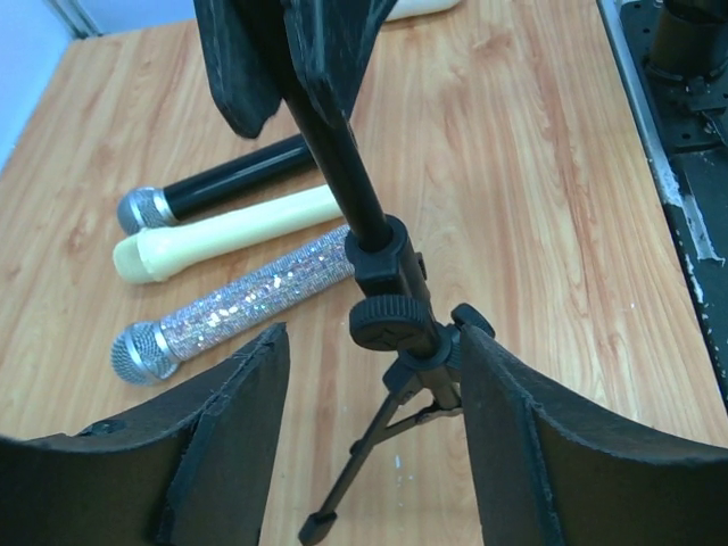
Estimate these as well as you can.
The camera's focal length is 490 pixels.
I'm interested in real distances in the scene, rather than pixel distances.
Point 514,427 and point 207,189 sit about 41.9 centimetres from each other.
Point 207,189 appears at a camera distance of 45.8 centimetres.
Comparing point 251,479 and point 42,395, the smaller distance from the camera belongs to point 251,479.
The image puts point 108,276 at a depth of 47.9 centimetres.
